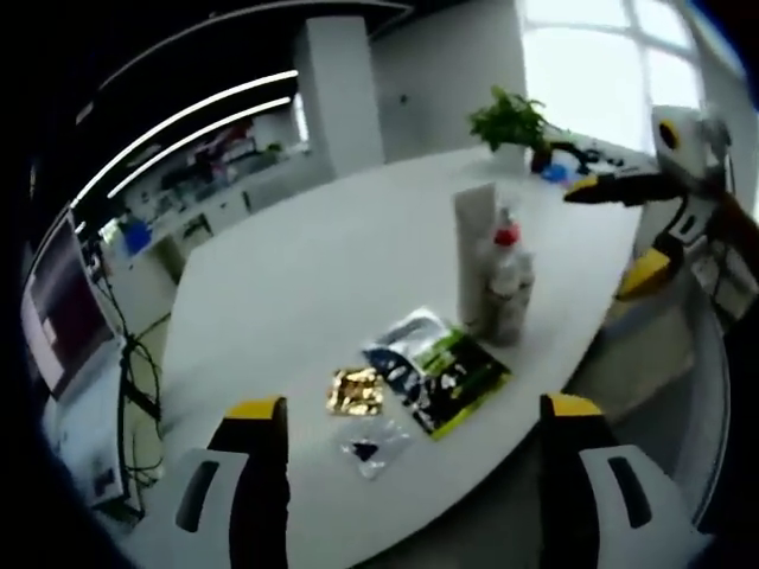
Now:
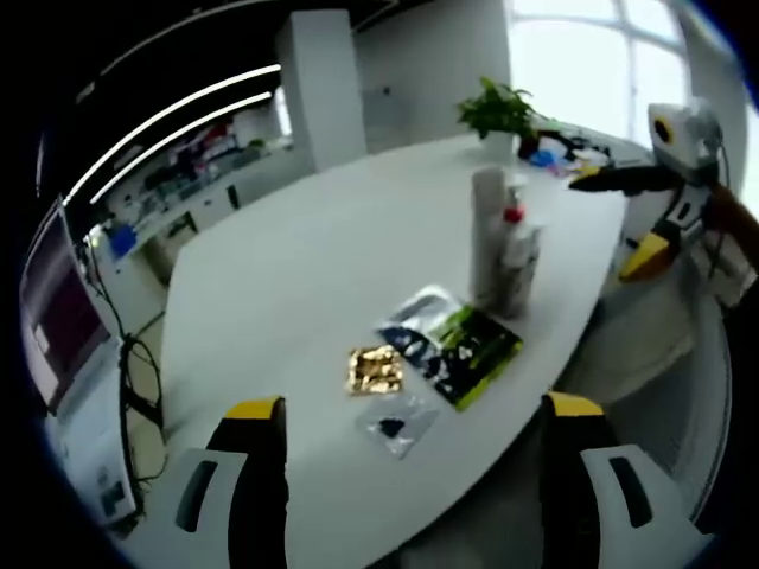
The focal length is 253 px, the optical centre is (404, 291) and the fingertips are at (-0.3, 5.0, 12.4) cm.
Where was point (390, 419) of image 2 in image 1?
[364, 443]
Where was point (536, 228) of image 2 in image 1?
[530, 251]
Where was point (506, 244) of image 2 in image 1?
[496, 269]
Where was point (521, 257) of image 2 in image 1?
[511, 283]
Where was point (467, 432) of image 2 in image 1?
[441, 462]
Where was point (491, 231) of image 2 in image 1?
[479, 255]
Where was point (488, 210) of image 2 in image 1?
[475, 232]
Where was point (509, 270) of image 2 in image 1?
[498, 297]
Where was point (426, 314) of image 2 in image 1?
[413, 338]
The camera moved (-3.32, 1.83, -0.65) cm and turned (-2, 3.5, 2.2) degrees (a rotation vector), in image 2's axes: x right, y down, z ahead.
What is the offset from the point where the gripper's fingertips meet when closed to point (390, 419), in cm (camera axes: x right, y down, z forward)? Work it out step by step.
Same point in image 1: (364, 443)
Lens distortion: too large to triangulate
Depth ≈ 23.2 cm
Right of the camera ≈ -1.4 cm
Down from the camera ≈ 12.9 cm
Offset = (right, down, depth) − fingertips = (-1.4, 12.9, 23.2) − (-0.3, 5.0, 12.4) = (-1.1, 7.9, 10.8) cm
Between the fingers? no
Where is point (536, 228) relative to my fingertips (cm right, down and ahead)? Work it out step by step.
Same point in image 1: (530, 251)
Lens distortion: too large to triangulate
Depth ≈ 24.4 cm
Right of the camera ≈ 14.5 cm
Down from the camera ≈ -7.0 cm
Offset = (right, down, depth) − fingertips = (14.5, -7.0, 24.4) − (-0.3, 5.0, 12.4) = (14.8, -12.0, 12.0) cm
Between the fingers? no
